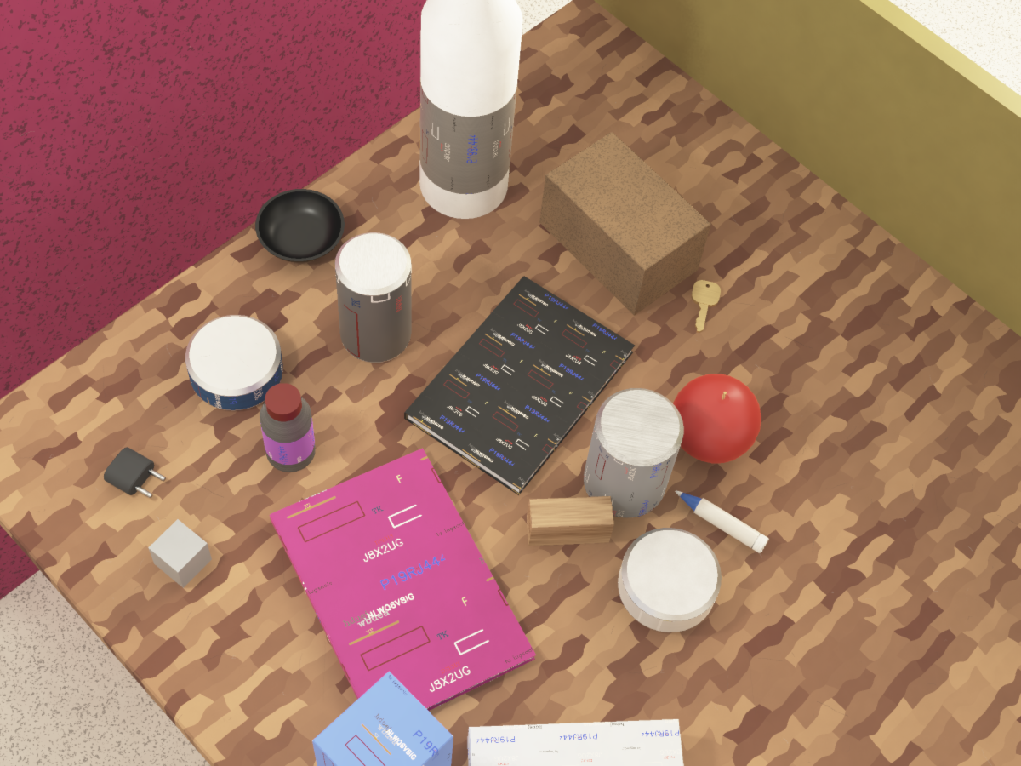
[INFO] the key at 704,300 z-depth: 4.8 ft
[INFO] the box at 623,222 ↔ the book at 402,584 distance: 1.3 ft
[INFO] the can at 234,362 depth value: 4.5 ft
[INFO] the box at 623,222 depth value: 4.6 ft
